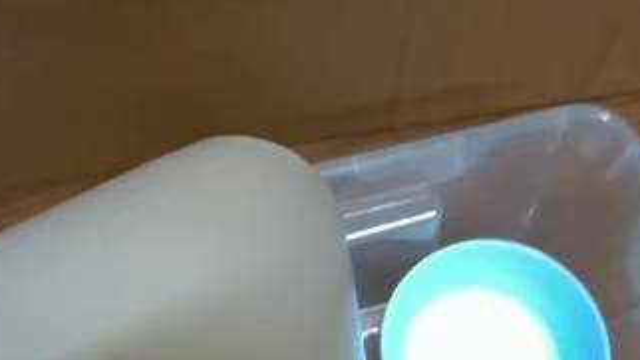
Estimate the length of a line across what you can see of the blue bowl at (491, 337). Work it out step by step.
Physical span ≈ 12.1 cm
Edge pixels: (382, 354), (609, 354)
Span in the image = 609 - 382 = 227 px
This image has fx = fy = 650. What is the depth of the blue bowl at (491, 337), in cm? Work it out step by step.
Depth = focal length × physical span / span in the image = 650 × 12.1 / 227 = 34.6 cm
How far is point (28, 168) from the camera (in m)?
0.409
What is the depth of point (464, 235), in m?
0.349
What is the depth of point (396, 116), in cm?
44.7
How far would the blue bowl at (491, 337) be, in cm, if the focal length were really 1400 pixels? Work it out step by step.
Depth = focal length × physical span / span in the image = 1400 × 12.1 / 227 = 74.6 cm
